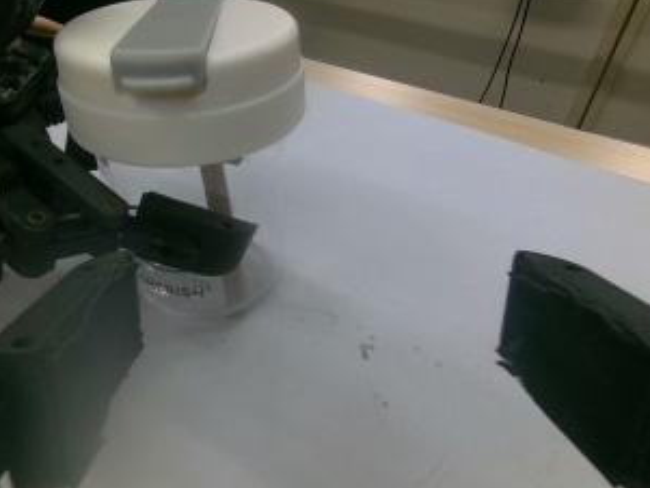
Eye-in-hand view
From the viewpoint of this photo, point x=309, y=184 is 29.0 cm away.
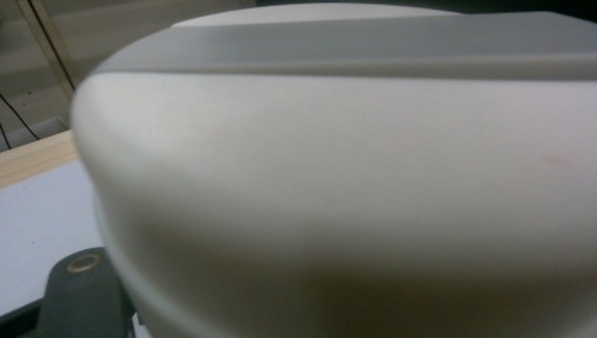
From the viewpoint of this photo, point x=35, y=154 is 29.9 cm away.
